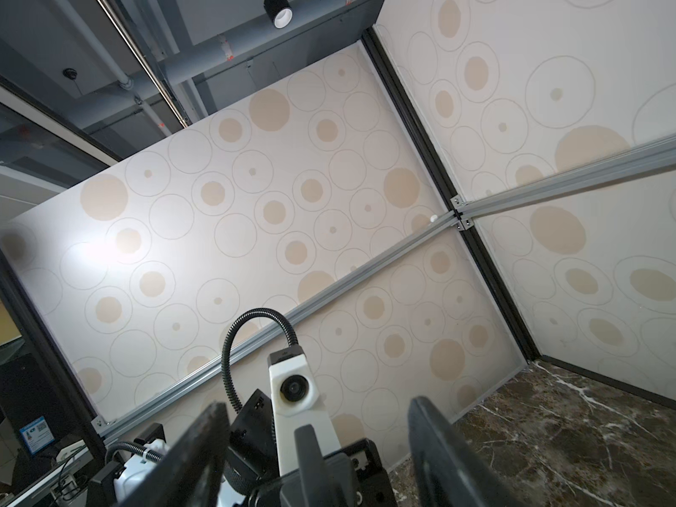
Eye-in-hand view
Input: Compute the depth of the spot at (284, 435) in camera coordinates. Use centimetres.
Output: 21 cm
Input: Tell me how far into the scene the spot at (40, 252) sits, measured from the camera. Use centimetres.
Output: 61 cm
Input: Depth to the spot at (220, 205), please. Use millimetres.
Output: 697 mm
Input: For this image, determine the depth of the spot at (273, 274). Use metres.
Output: 0.72 m
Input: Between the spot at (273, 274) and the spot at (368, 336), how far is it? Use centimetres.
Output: 30 cm
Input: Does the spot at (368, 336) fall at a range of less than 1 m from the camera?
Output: yes
